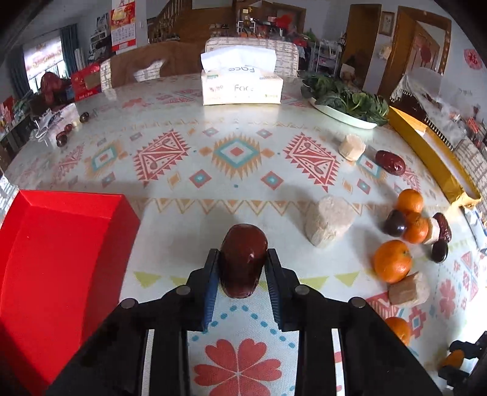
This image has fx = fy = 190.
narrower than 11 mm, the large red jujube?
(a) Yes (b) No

(b)

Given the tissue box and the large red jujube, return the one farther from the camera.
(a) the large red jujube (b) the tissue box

(b)

